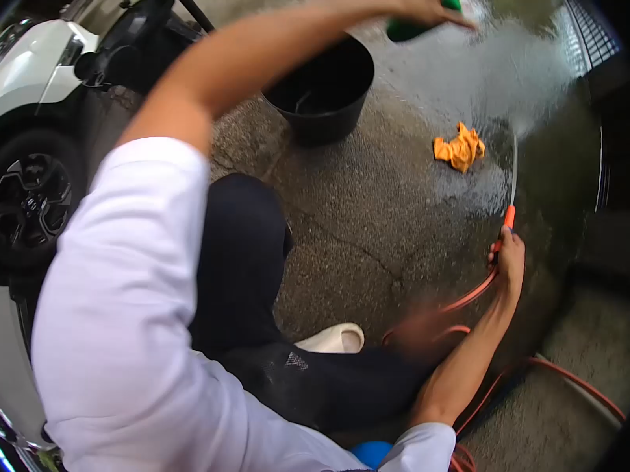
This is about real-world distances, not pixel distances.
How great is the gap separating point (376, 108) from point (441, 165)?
0.25 meters

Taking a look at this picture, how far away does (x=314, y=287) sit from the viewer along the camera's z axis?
0.69m

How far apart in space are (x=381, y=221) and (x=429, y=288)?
9.87 inches

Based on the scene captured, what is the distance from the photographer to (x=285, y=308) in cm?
70.9

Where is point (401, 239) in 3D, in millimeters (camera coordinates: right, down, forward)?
(244, 9, 654)

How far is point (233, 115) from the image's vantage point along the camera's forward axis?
2.236ft

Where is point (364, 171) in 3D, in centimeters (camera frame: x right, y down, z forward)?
(14.0, -18.0, 65.0)

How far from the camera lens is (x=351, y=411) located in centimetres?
44.0

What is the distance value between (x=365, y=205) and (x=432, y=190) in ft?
0.68

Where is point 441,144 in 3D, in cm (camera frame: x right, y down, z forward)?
(37.3, -26.9, 60.5)

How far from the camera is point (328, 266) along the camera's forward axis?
2.239ft

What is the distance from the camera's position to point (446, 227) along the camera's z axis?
2.088 ft

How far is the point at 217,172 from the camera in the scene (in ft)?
2.31

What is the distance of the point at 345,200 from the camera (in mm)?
663

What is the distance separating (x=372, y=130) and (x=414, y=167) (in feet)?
0.52

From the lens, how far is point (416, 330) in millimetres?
659

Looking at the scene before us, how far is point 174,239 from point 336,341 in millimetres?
624
